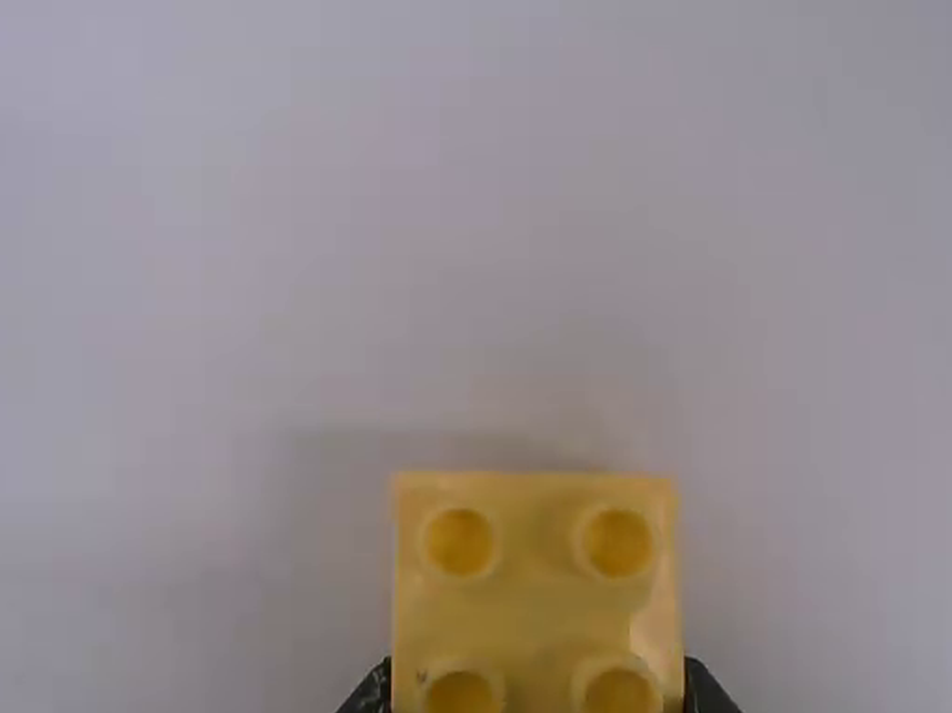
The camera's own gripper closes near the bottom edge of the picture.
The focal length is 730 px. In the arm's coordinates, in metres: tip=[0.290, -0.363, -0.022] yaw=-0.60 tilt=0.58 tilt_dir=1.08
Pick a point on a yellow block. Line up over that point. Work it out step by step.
Yellow block: at (539, 618)
Where the gripper would land: (518, 704)
Error right in the picture ~ 0.003 m
Error up in the picture ~ 0.013 m
Picture right, in the arm's axes = (cos(yaw), sin(yaw)) = (cos(-0.60), sin(-0.60)) = (0.825, -0.565)
Picture up, in the arm's axes = (-sin(yaw), cos(yaw)) = (0.565, 0.825)
Move = error right * picture right + error up * picture up = 0.003 * (0.825, -0.565) + 0.013 * (0.565, 0.825) = (0.010, 0.009) m
Goal = tip + move = (0.290, -0.363) + (0.010, 0.009) = (0.300, -0.354) m
Distance to move = sqrt(0.010**2 + 0.009**2) = 0.013 m
Lined up to begin with (within 0.02 m)? 0.013 < 0.02, so yes
